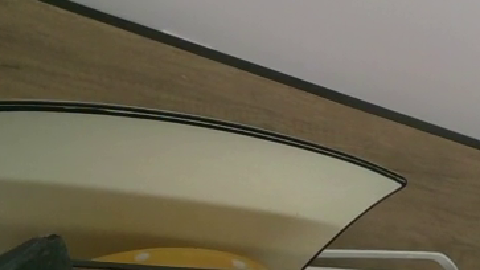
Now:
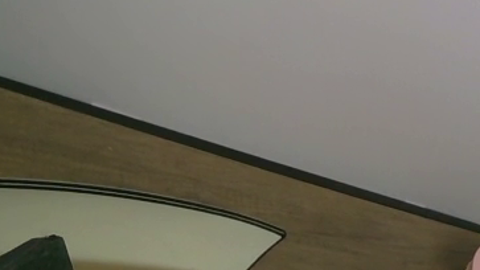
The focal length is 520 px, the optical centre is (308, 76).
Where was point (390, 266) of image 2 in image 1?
[467, 206]
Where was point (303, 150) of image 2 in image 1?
[378, 83]
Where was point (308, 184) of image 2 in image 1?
[383, 119]
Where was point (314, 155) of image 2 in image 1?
[389, 89]
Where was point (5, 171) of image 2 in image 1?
[84, 98]
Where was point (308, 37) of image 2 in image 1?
out of view
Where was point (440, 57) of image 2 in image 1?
out of view
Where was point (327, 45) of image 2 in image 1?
out of view
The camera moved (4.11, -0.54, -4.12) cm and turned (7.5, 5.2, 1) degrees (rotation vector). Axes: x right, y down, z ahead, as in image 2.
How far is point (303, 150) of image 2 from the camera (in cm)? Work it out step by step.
Match in image 1: (378, 83)
Lens distortion: small
Corrected for the turn = (378, 83) rotated by (-7.5, -5.2, -1) degrees = (332, 150)
Parallax in x = 332 − 303 = 29 px
Pixels from centre = 332 − 308 = 24 px
Depth = (focal length × move right − pixels from centre × move ahead) ÷ parallax = (520 × 4.11 − 24 × (-4.12)) ÷ 29 = (2137.2 − (-98.88)) ÷ 29 = 2236.08 ÷ 29 = 77.1 cm
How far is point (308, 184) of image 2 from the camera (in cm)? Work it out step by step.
Match in image 1: (383, 119)
Lens distortion: small
Corrected for the turn = (383, 119) rotated by (-7.5, -5.2, -1) degrees = (338, 187)
Parallax in x = 338 − 308 = 30 px
Pixels from centre = 338 − 308 = 30 px
Depth = (focal length × move right − pixels from centre × move ahead) ÷ parallax = (520 × 4.11 − 30 × (-4.12)) ÷ 30 = (2137.2 − (-123.6)) ÷ 30 = 2260.8 ÷ 30 = 75.4 cm
